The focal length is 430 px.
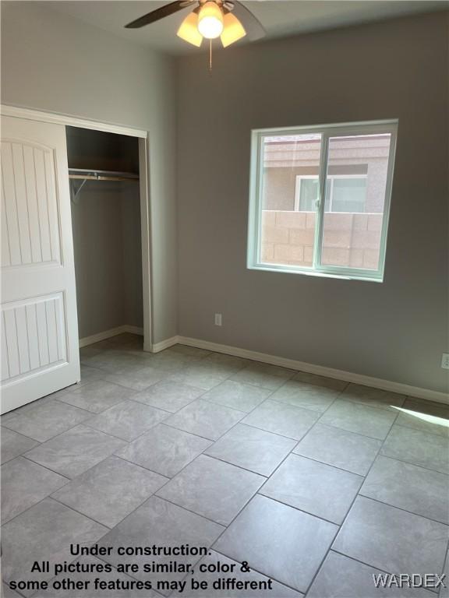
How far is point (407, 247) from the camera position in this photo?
329 cm

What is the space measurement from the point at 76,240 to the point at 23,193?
1.33 meters

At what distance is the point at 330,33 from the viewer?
3307 mm

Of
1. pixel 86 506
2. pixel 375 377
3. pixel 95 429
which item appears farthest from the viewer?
pixel 375 377

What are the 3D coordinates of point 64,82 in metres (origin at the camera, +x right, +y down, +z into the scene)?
(-1.14, -1.55, 3.10)

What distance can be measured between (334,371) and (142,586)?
2480 mm

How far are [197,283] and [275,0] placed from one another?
2472 millimetres

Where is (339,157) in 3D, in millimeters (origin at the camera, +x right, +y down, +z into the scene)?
(943, -1160, 3566)

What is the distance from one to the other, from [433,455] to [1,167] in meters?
3.30

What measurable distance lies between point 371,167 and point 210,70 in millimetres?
1658

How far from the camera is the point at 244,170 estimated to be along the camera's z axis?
3.91 m

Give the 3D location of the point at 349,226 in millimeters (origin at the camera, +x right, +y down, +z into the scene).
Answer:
(1037, -604, 3604)

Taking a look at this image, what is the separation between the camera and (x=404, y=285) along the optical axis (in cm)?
335

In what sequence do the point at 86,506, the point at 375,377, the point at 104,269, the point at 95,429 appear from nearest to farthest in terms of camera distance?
the point at 86,506 → the point at 95,429 → the point at 375,377 → the point at 104,269

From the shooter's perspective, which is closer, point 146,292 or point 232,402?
point 232,402

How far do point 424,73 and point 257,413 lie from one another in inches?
105

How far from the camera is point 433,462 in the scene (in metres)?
2.63

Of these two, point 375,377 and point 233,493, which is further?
point 375,377

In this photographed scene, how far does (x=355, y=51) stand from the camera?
10.7ft

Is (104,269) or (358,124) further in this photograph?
(104,269)

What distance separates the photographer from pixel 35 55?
2893mm

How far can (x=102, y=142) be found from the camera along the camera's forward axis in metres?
4.42

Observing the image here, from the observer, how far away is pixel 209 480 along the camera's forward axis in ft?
7.97
